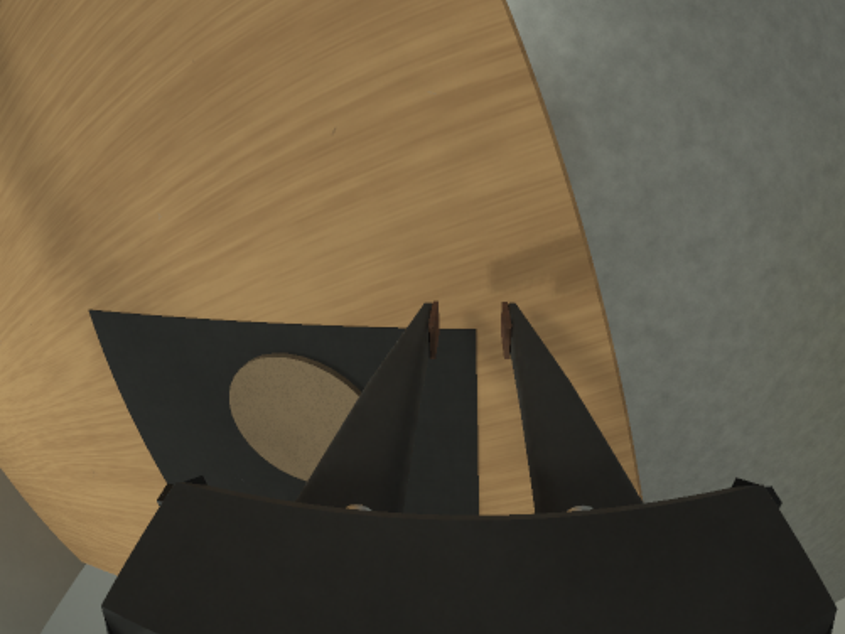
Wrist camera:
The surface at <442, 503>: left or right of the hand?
Left

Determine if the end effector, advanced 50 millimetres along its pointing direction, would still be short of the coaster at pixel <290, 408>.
No

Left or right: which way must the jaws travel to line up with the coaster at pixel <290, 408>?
Left

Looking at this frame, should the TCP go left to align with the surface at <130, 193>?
Yes

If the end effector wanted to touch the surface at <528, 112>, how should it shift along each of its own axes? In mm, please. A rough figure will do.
Right: 23 millimetres, up: 78 millimetres and forward: 20 millimetres

